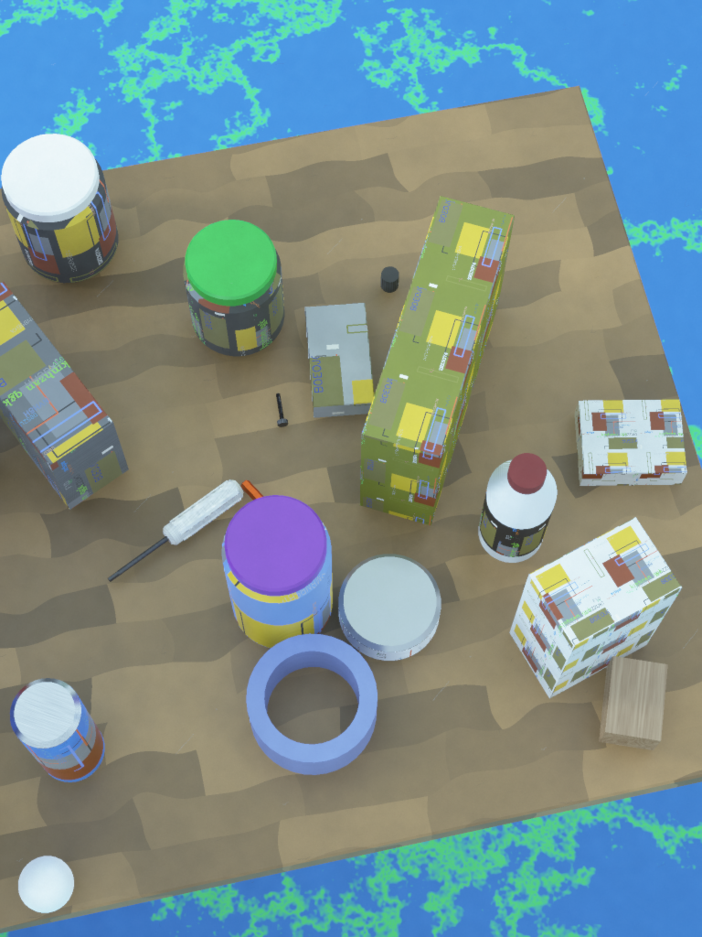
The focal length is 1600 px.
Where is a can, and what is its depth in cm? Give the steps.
Pixel: (389, 607)
Edge pixels: (389, 554), (389, 660)
Span in the image = 660 − 554 = 106 px
Actual span ≈ 8.8 cm
Distance = focal length × actual span ÷ span in the image = 1600 × 8.8 ÷ 106 = 132.8 cm
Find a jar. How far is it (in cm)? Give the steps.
Pixel: (234, 287)
Edge pixels: (222, 220), (247, 354)
Span in the image = √((247 − 222)² + (354 − 220)²) = 136 px
Actual span ≈ 12.6 cm
Distance = focal length × actual span ÷ span in the image = 1600 × 12.6 ÷ 136 = 148.2 cm
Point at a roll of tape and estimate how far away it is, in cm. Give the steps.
Pixel: (291, 662)
Edge pixels: (311, 634), (311, 774)
Span in the image = 774 − 634 = 140 px
Actual span ≈ 11.2 cm
Distance = focal length × actual span ÷ span in the image = 1600 × 11.2 ÷ 140 = 128.0 cm
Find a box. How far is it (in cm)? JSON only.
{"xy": [592, 607], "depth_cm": 119.6}
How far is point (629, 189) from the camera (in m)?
2.36
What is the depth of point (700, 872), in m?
1.99
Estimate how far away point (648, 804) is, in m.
2.02
